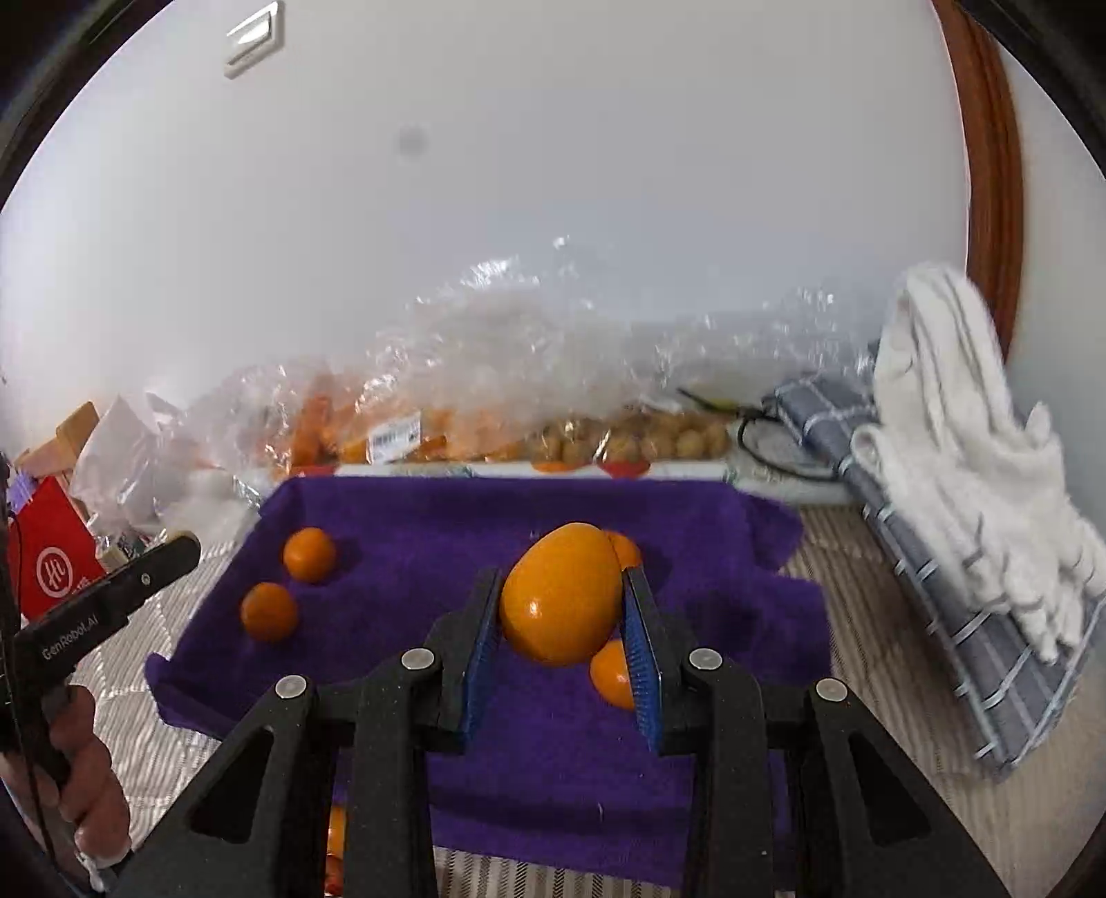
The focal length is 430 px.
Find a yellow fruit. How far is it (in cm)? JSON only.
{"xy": [562, 593], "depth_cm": 9.8}
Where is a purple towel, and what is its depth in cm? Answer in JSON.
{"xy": [558, 780], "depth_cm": 14.8}
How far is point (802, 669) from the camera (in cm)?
14.5
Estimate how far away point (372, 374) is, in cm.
33.7
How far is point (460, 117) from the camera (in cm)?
26.7
